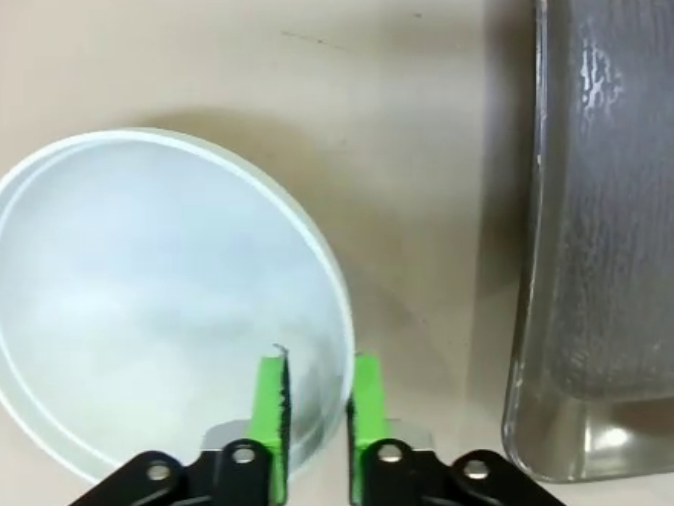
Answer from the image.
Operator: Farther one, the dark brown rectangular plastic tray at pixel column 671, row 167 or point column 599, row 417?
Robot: point column 599, row 417
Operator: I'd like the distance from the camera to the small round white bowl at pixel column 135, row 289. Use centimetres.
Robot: approximately 17 cm
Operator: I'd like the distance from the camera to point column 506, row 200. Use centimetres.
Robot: approximately 17 cm
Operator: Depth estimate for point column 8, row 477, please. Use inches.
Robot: approximately 9 in
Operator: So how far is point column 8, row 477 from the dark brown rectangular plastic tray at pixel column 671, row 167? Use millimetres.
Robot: approximately 312 mm
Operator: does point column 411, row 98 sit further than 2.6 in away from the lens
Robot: yep
